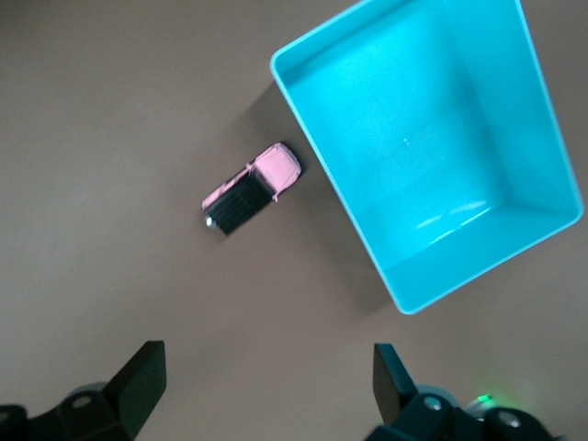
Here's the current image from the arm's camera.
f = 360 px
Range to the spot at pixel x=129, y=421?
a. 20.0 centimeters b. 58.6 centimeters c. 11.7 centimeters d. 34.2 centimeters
c
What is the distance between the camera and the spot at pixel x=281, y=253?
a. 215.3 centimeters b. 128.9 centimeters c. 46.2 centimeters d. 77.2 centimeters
c
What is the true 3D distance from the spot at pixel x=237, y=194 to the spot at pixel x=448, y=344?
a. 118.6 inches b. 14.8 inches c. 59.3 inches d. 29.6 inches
b
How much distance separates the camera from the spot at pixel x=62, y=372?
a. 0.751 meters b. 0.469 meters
b
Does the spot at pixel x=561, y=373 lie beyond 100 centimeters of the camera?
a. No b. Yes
a
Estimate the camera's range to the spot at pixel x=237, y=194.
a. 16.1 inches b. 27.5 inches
a
